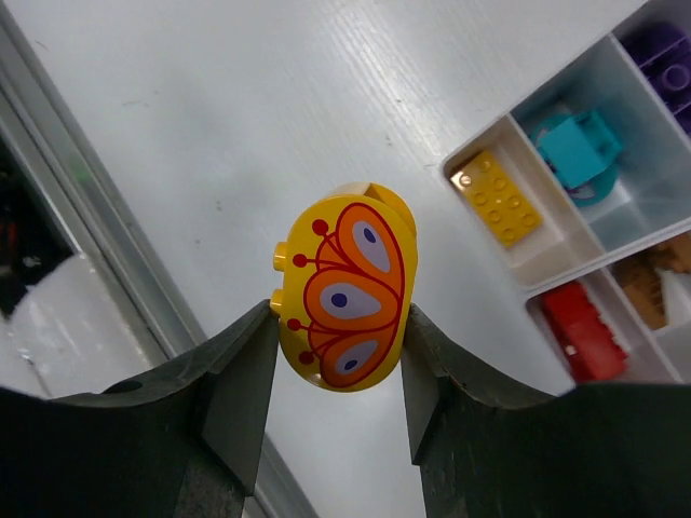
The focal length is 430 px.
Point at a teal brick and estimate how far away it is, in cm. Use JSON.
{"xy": [578, 151], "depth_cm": 21.2}
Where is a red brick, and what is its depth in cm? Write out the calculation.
Pixel: (583, 329)
Edge pixels: (560, 345), (605, 323)
Apparent size = sqrt((605 - 560)**2 + (345 - 323)**2) = 50 px
True size ~ 3.0 cm
Depth = focal length * true size / apparent size = 430 * 3.0 / 50 = 25.8 cm
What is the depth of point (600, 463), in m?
0.032
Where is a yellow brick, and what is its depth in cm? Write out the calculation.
Pixel: (497, 194)
Edge pixels: (478, 214), (516, 185)
Apparent size = sqrt((516 - 478)**2 + (214 - 185)**2) = 48 px
True size ~ 3.2 cm
Depth = focal length * true size / apparent size = 430 * 3.2 / 48 = 28.7 cm
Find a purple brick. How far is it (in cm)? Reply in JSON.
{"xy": [659, 59], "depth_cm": 22.1}
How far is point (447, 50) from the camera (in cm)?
31.2
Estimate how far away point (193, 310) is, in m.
0.400
